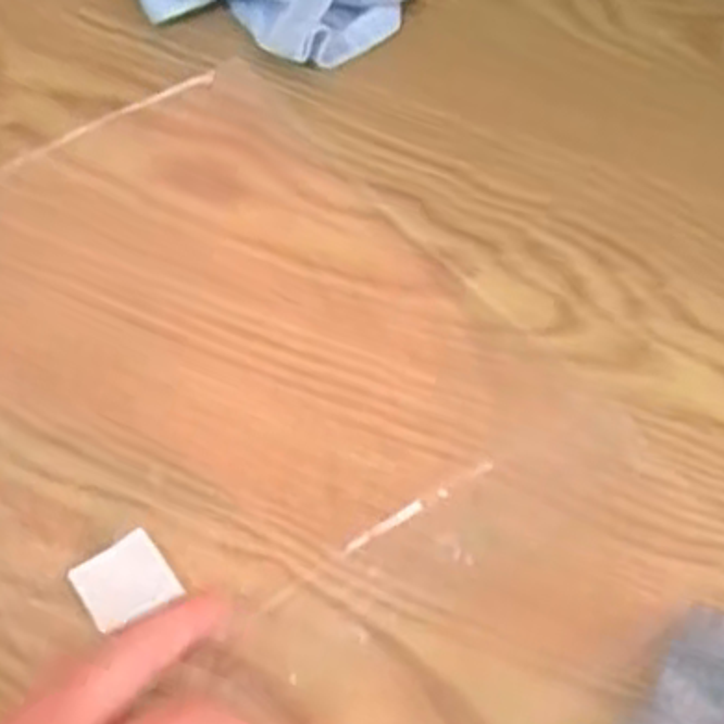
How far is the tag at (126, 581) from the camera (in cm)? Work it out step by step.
Endpoints: (83, 608), (166, 558)
True size ≈ 3.2 cm
Size in pixels = √((166 − 83)² + (608 − 558)²) = 97 px
Focal length ≈ 1250 px
Depth = focal length × true size / size in pixels = 1250 × 3.2 / 97 = 41.2 cm
